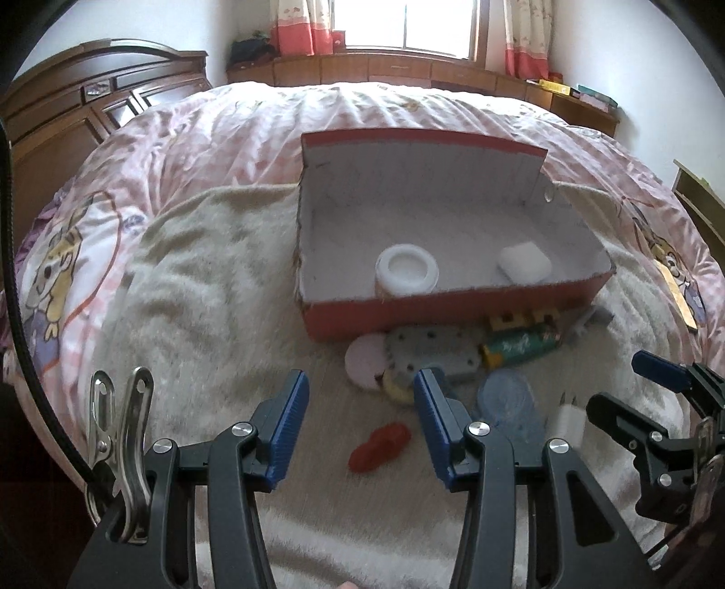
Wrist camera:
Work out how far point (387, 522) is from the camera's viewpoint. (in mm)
127 mm
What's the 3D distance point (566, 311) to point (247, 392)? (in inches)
11.1 in
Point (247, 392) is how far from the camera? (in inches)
6.9 in
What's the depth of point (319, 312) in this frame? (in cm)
16.7 cm
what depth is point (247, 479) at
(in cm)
6.2 cm
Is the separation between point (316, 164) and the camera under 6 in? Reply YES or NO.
NO
